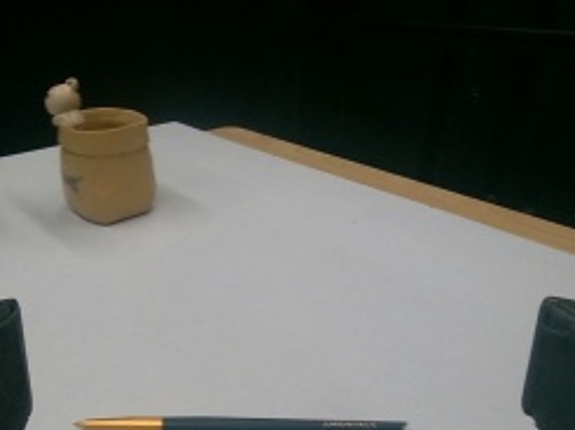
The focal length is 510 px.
From this photo, how wide is the tan cup near (106, 162)? Roughly is fine. Tell me briefly.
Answer:
Looks like 3 in.
What's the distance to the pen near (118, 426) from the camera position? Roughly is fine. Tell me briefly.
Answer:
Maybe 9 in.
Please report the distance between the lens and the tan cup near (106, 162). Roughly is fine. Tell me briefly.
Answer:
Roughly 15 in from the viewpoint.
